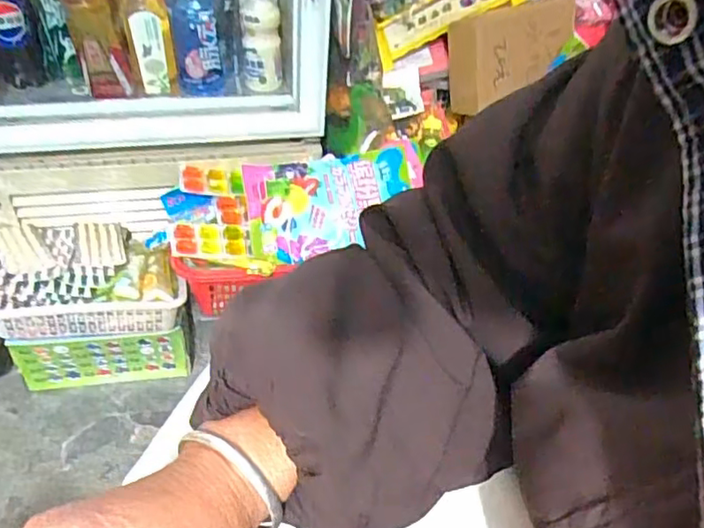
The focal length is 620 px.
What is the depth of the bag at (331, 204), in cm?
90.5
